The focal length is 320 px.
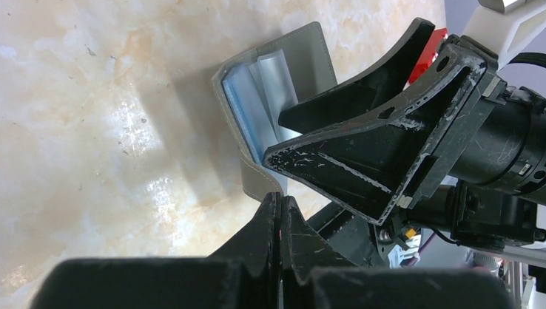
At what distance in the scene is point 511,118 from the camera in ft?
0.562

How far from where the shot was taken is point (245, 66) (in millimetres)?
221

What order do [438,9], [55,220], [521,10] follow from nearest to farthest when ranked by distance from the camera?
[521,10], [55,220], [438,9]

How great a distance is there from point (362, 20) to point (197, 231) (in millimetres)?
298

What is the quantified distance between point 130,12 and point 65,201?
0.115m

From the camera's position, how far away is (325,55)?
10.62 inches

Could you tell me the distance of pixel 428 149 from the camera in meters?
0.158

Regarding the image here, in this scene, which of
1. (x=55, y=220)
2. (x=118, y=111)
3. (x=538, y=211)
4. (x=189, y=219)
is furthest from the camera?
(x=538, y=211)

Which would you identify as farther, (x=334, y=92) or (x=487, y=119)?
(x=334, y=92)

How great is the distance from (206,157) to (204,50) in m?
0.076

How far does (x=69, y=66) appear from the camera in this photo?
0.565 ft

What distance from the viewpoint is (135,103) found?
0.196 meters

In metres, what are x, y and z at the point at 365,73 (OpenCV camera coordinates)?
(0.064, -0.056, 0.223)

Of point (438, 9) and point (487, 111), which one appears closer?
point (487, 111)

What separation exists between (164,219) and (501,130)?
0.681ft

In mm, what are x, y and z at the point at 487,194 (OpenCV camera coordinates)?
(242, 45, 351)

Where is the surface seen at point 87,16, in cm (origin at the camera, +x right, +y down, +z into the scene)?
(-10.2, -7.6, 17.8)

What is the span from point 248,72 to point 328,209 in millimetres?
183

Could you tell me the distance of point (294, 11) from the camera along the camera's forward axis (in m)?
0.291

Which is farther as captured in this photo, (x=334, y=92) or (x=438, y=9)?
(x=438, y=9)

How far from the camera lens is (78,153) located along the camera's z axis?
17.6cm

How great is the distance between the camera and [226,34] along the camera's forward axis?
0.241m

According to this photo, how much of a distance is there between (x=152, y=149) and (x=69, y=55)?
0.220ft
